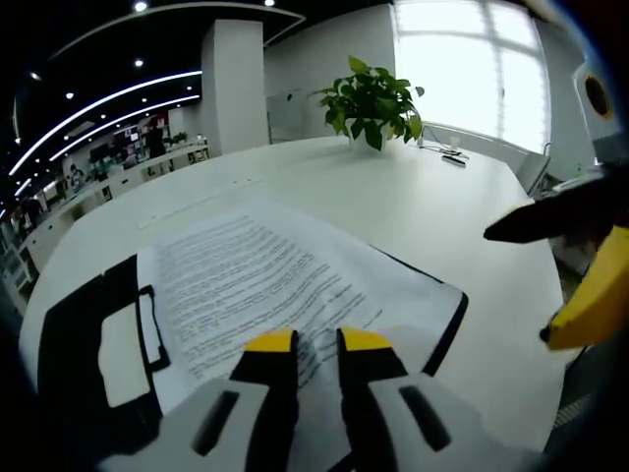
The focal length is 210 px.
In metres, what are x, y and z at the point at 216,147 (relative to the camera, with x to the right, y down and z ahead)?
(-1.317, -1.157, 2.323)

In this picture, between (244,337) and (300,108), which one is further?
(300,108)

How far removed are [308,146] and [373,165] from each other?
0.48 meters

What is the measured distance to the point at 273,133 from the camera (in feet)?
10.67

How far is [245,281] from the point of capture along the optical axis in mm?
158

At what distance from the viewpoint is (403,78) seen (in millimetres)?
1623

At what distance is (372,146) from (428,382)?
2.120ft

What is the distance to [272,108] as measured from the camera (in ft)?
9.79

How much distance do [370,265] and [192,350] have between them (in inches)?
5.84

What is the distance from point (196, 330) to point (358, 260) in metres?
0.14

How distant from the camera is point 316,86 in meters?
2.40

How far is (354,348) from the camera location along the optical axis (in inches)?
3.14

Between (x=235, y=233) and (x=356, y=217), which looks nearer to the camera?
(x=235, y=233)

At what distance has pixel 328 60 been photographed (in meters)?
2.09

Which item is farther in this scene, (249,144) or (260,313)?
(249,144)

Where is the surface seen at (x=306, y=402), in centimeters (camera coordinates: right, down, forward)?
(-0.5, 8.4, 7.9)

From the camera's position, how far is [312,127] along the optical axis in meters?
2.70

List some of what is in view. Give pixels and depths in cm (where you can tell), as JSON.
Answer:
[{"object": "page", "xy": [264, 274], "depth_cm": 16.5}, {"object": "folder", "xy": [73, 343]}, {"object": "clip", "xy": [147, 325]}]
